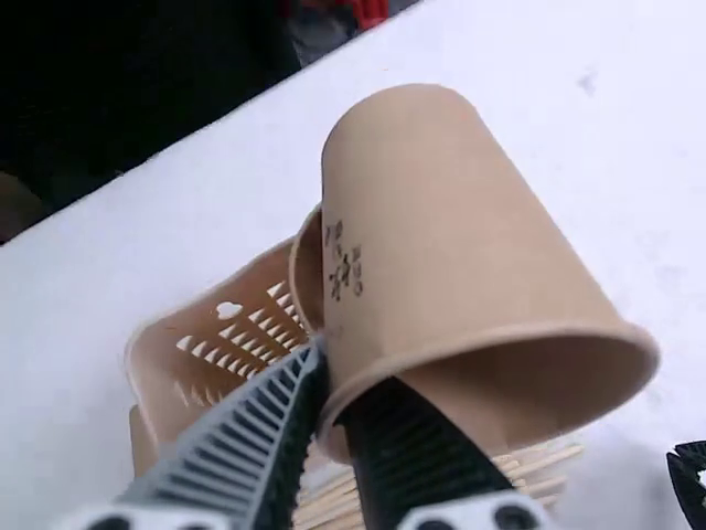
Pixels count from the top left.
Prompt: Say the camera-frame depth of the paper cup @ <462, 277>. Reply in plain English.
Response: Looks like 101 millimeters.

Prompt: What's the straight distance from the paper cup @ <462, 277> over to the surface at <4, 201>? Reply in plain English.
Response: About 1227 millimeters apart.

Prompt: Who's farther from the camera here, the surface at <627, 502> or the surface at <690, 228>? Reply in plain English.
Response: The surface at <690, 228> is the farther one.

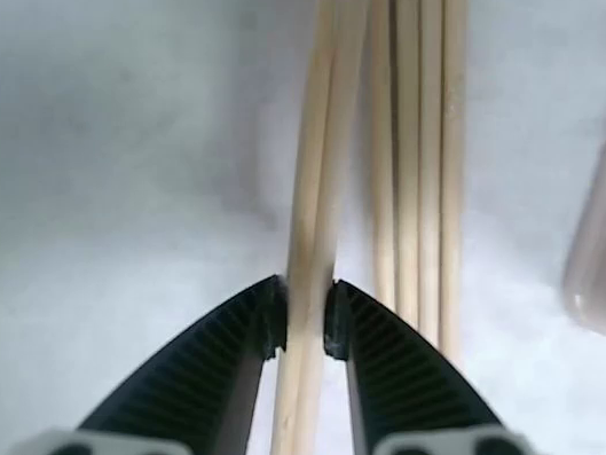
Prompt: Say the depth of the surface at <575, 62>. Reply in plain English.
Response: Looks like 138 millimeters.

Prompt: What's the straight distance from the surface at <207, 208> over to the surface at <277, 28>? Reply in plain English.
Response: About 51 millimeters apart.

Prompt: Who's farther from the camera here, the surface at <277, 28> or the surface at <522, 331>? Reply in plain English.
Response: The surface at <522, 331> is the farther one.

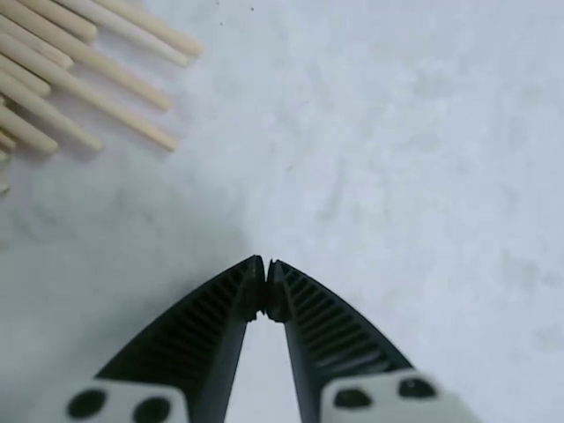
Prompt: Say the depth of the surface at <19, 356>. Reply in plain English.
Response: Looks like 123 millimeters.

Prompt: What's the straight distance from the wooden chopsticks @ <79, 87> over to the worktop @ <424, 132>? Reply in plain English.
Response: About 126 millimeters apart.

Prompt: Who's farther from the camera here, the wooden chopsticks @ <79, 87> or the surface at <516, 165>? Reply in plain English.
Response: The surface at <516, 165> is the farther one.

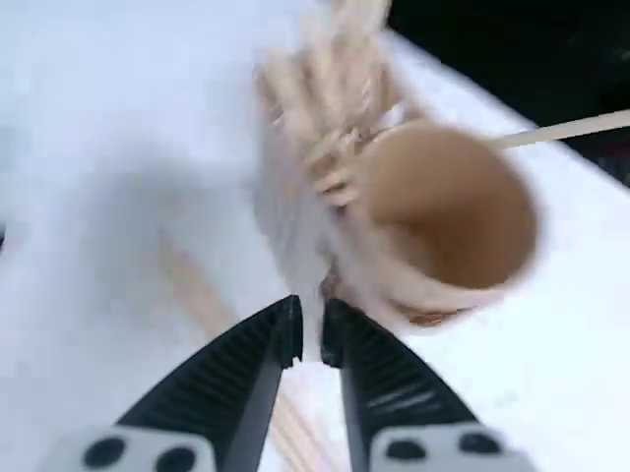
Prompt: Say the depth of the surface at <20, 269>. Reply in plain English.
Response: Looks like 297 millimeters.

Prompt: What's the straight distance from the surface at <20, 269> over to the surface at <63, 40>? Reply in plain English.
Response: About 205 millimeters apart.

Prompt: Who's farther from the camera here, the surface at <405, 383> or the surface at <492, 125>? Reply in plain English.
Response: The surface at <492, 125> is the farther one.

